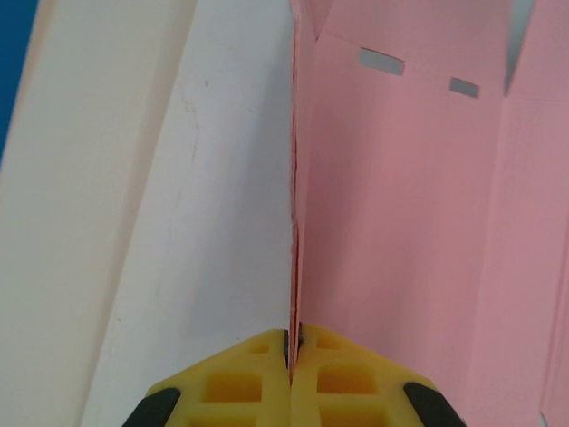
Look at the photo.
Depth-wise, which is further back, the point at x=231, y=79 or the point at x=265, y=225?
A) the point at x=265, y=225 B) the point at x=231, y=79
B
What's the distance to the point at x=268, y=228 from the camera position?
A) 0.662m B) 0.283m C) 1.013m D) 0.433m
B
The point at x=265, y=225 to the point at x=191, y=237, how far?
A) 0.089m B) 0.057m C) 0.036m D) 0.023m
A
In this picture, how far from the camera is the point at x=125, y=24?
A) 0.342m B) 0.171m
A
If I'm looking through this camera, how far away is the point at x=101, y=82?
A) 0.339m B) 0.691m
A
Find the depth of the point at x=102, y=189.
A) 0.821m B) 0.246m C) 0.549m D) 0.367m
D
What's the depth to the point at x=191, y=237?
A) 0.336m B) 0.544m
A
